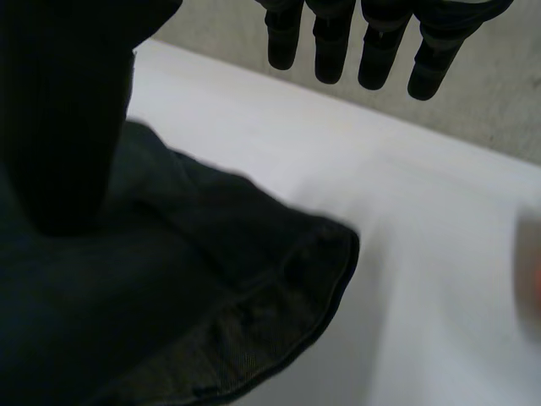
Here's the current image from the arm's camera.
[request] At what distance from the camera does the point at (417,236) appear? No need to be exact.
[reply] 11 inches or so.
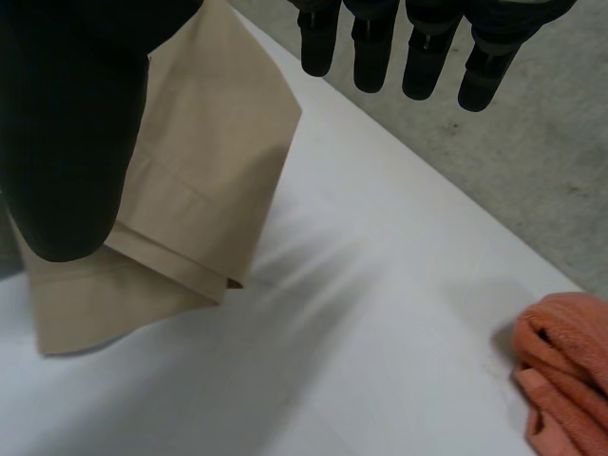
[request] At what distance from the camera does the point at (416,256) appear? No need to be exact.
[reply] 15 inches or so.
